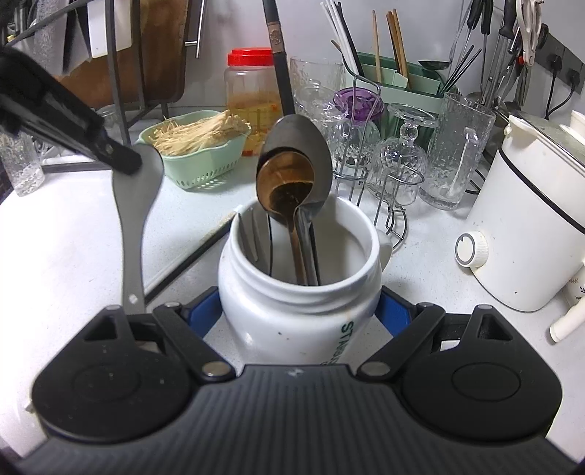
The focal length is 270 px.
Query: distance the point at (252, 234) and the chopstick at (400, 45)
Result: 35.9 centimeters
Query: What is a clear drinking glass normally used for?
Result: Holding drinks
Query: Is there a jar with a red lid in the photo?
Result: Yes, a jar with a red lid stands toward the back.
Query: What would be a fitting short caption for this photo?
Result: Utensils in a white mug on a cluttered table
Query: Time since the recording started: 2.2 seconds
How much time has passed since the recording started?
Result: 2.2 seconds
